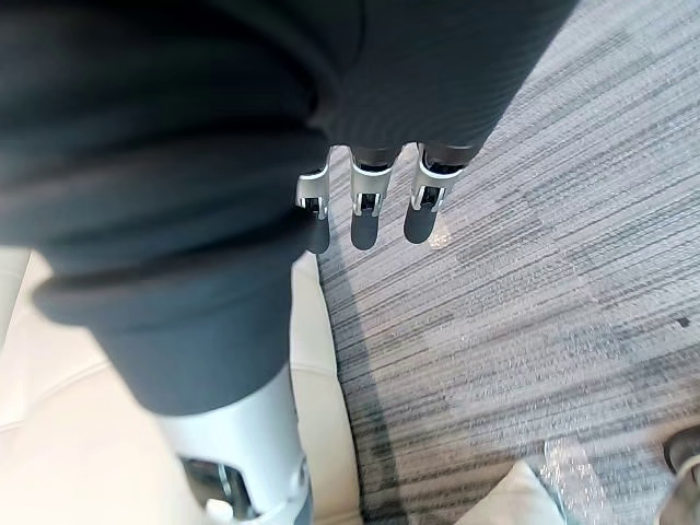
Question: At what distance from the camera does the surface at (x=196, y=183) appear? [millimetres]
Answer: 47 millimetres from the camera.

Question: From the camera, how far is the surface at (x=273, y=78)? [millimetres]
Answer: About 49 millimetres.

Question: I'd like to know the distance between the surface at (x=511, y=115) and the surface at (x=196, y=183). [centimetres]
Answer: Roughly 67.4 centimetres.

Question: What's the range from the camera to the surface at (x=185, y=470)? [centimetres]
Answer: I'd estimate 7.2 centimetres.

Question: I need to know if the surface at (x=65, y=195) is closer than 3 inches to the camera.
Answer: Yep.

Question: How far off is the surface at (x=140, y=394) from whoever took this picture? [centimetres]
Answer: Depth: 6.4 centimetres.

